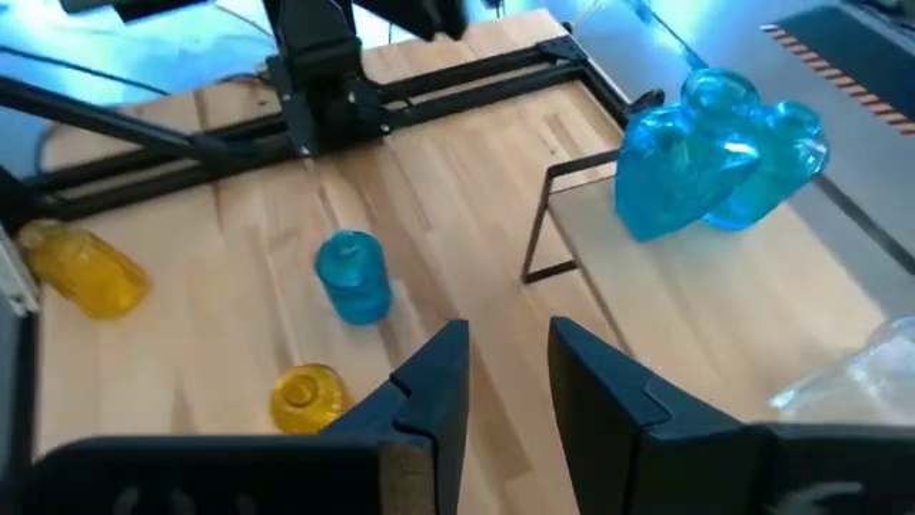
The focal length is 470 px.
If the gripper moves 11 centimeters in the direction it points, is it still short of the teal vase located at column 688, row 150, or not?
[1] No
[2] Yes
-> 2
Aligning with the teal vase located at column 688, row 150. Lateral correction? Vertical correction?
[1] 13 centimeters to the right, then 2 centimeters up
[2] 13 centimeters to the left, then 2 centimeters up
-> 1
